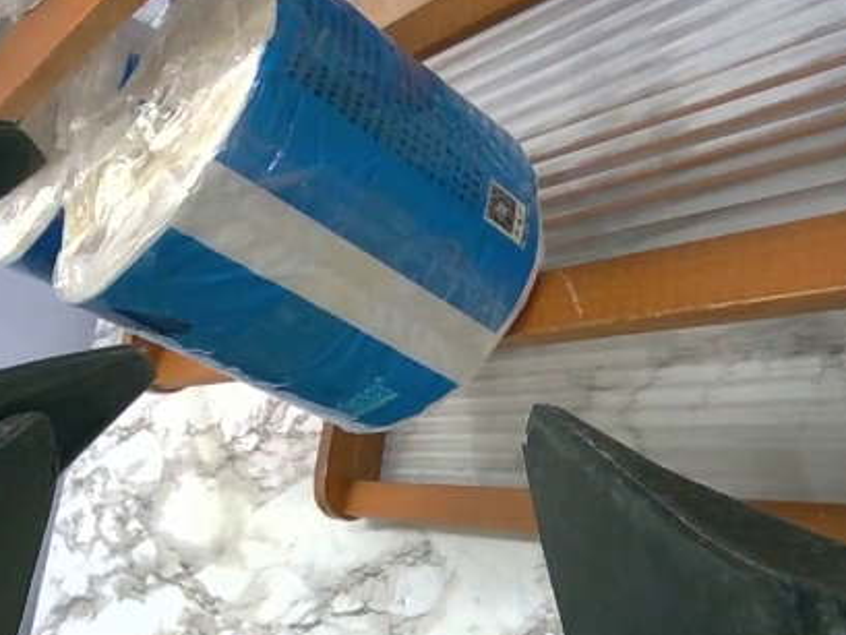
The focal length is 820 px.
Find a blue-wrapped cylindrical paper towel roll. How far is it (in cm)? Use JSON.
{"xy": [298, 214], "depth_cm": 18.8}
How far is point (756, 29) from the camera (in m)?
0.380
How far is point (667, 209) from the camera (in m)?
0.389
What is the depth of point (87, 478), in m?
0.818
